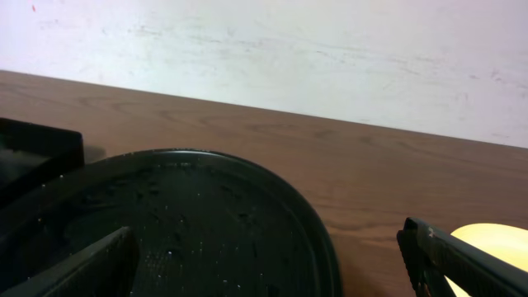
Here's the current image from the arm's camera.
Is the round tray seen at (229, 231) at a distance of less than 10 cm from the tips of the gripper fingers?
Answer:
nope
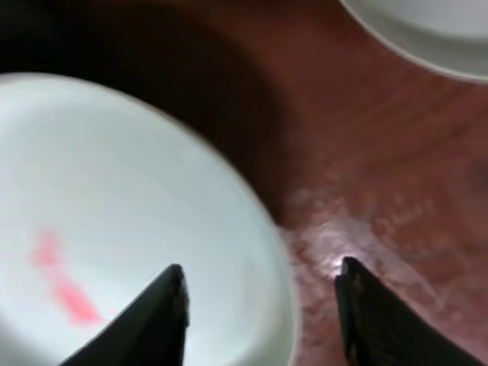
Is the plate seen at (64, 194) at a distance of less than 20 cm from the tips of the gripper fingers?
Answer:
yep
